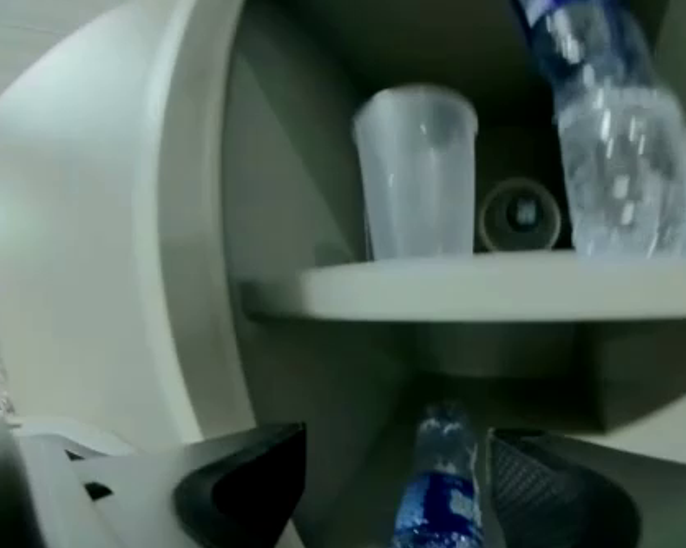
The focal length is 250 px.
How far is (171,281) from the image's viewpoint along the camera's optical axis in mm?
92

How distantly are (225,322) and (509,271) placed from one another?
11.6cm

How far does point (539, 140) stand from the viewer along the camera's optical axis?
0.861 ft

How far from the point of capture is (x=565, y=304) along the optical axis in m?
0.063

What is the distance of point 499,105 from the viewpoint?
264 mm

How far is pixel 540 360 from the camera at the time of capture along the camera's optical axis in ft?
1.053

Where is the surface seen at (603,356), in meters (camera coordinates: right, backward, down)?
(0.329, -0.199, 0.098)

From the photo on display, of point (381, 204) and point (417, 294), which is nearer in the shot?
point (417, 294)

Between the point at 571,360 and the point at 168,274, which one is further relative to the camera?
the point at 571,360

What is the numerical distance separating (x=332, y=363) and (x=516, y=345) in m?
0.330

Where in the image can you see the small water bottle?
(434, 540)

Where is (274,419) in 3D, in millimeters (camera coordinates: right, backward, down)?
(-51, -157, 99)

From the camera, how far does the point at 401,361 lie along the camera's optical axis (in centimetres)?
36.1

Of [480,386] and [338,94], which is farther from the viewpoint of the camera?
[480,386]

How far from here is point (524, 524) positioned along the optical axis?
0.123 ft

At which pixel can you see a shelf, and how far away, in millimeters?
(525,292), 71 millimeters

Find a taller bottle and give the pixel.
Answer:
(616, 138)

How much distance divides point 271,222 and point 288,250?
2.4cm

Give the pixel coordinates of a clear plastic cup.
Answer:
(416, 169)

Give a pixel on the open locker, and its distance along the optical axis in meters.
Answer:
(181, 187), 0.095 meters

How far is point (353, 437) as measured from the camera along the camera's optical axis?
238 millimetres

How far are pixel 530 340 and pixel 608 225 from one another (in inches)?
14.16
